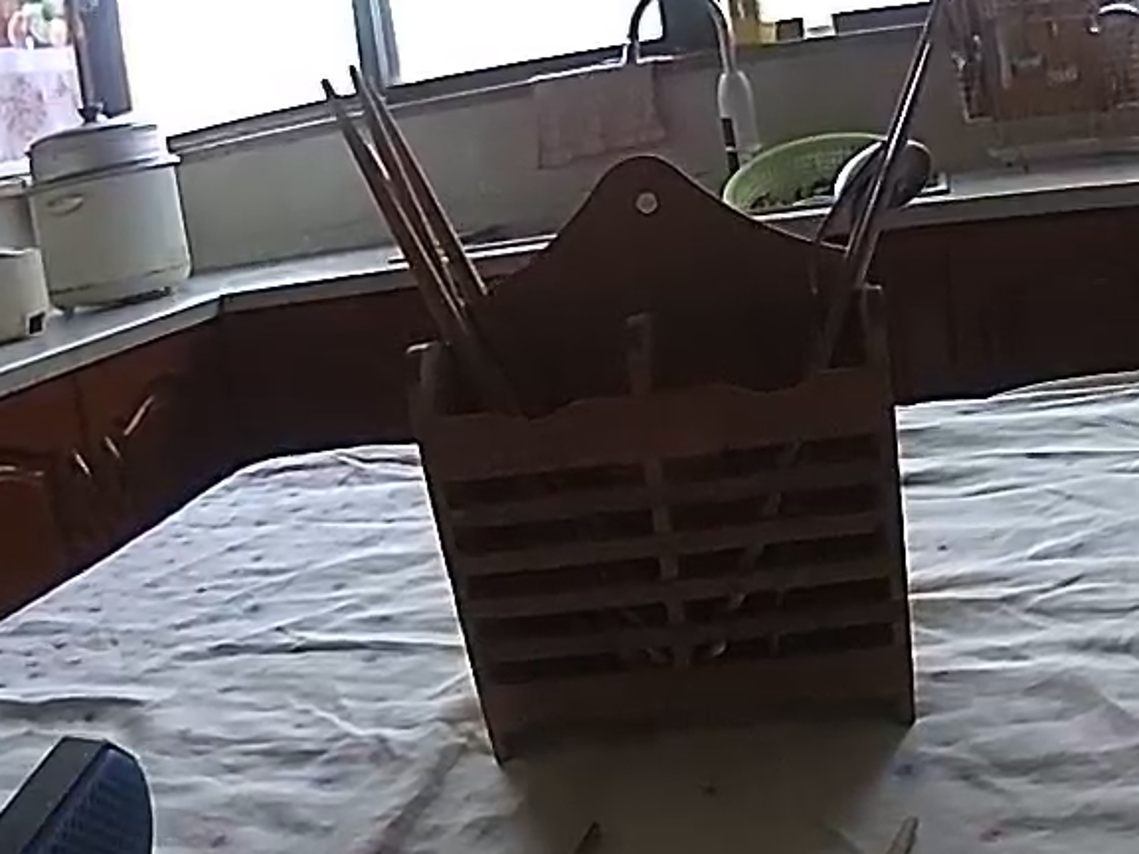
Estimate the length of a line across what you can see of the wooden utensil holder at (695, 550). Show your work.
Real size ~ 14.5 cm
Opposite edges: (445, 557), (901, 504)
Apparent size = sqrt((901 - 445)**2 + (557 - 504)**2) = 459 px
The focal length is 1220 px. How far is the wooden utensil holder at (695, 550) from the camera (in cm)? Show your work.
Depth = focal length * real size / apparent size = 1220 * 14.5 / 459 = 38.5 cm
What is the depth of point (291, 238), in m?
2.400
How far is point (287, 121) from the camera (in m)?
2.421
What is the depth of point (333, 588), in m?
0.579
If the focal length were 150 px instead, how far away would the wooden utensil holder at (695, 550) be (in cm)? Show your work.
Depth = focal length * real size / apparent size = 150 * 14.5 / 459 = 4.7 cm
